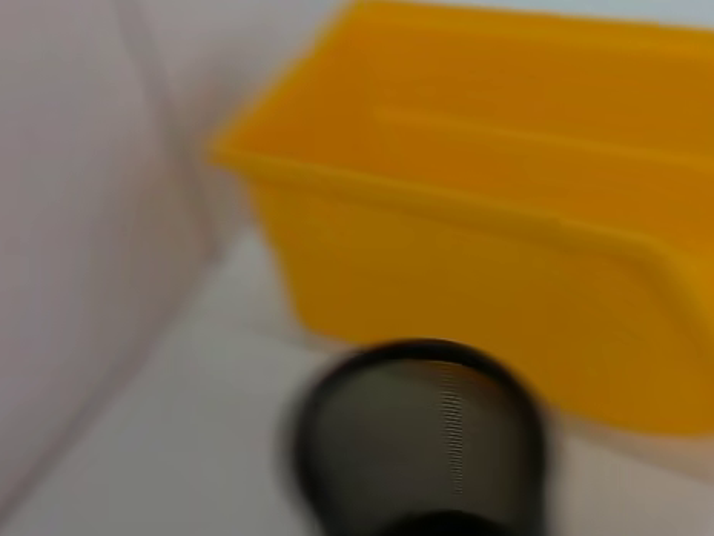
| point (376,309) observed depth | 0.426 meters |
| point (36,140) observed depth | 0.375 meters |
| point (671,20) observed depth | 0.648 meters |
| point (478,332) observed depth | 0.405 meters |
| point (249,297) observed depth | 0.496 meters |
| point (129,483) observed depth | 0.418 meters |
